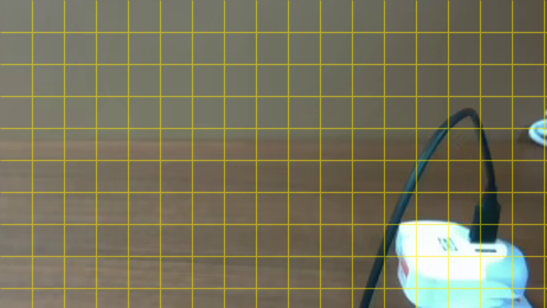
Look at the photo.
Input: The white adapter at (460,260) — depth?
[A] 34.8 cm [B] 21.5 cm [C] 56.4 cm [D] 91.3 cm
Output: A
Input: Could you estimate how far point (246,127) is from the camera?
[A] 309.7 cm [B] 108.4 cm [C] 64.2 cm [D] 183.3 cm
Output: C
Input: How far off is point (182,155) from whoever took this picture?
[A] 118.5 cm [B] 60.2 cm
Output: B
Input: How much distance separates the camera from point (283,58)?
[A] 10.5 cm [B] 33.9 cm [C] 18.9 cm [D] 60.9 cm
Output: D
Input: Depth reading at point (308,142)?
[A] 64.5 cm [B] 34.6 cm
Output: A
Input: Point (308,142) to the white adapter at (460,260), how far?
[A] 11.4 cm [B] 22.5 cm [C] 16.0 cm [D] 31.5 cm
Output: D
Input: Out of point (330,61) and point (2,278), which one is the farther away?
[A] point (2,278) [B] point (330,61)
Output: B
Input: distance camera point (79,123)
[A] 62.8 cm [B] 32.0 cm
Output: A
